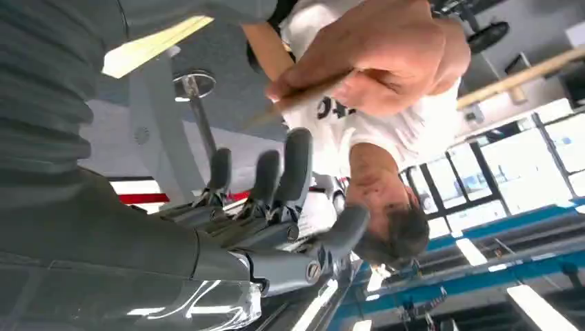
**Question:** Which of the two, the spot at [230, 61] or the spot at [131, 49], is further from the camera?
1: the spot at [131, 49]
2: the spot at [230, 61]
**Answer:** 2

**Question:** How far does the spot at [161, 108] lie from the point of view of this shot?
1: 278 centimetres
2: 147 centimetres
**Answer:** 2

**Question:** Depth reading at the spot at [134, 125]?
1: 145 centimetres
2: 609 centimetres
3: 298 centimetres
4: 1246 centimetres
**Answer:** 1

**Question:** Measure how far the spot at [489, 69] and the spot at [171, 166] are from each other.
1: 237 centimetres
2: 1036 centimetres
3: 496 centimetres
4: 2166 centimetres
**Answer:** 1

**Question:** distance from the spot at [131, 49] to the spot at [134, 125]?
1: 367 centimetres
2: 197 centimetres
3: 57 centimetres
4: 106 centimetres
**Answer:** 4

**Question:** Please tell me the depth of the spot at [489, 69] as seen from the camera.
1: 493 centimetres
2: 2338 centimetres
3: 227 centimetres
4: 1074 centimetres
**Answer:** 3

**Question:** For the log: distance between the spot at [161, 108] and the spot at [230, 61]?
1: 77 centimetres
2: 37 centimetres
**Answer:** 1

